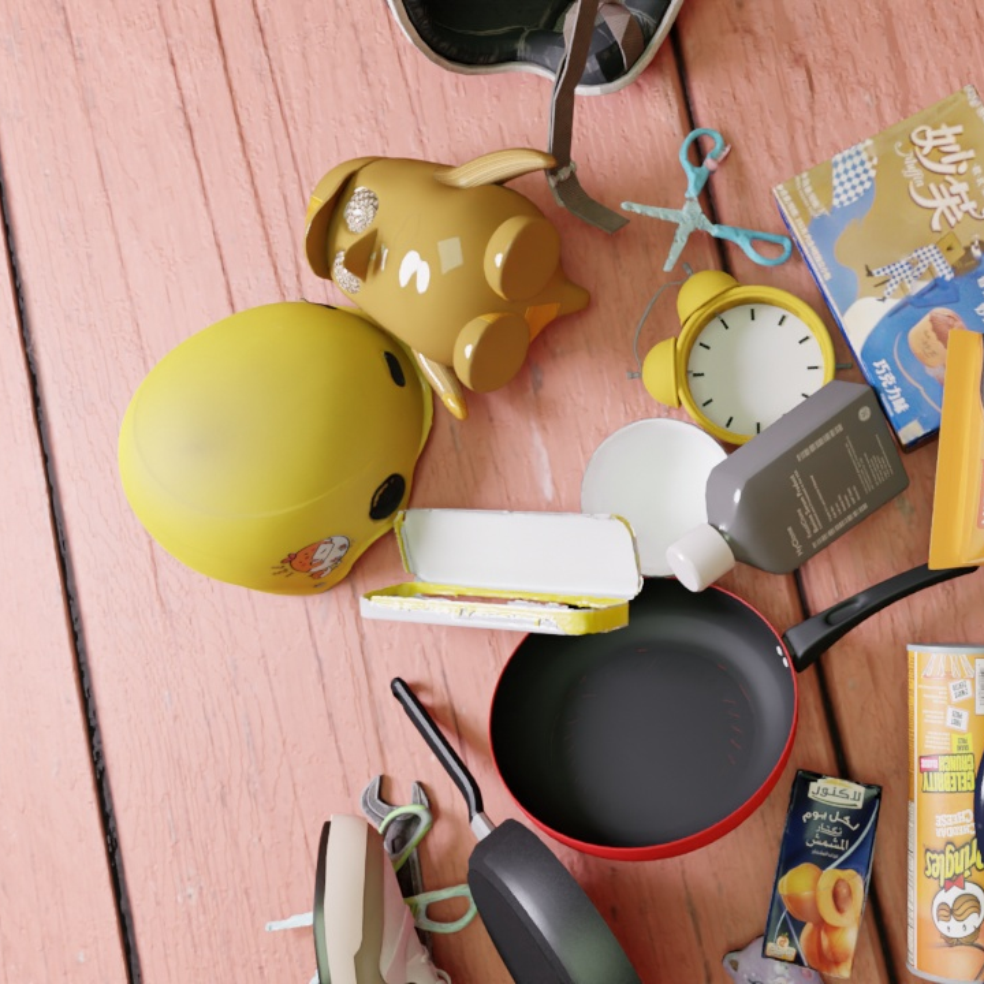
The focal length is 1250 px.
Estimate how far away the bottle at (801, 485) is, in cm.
84.4
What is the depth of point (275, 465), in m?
0.849
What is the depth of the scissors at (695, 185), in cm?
91.5
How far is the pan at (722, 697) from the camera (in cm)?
85.7
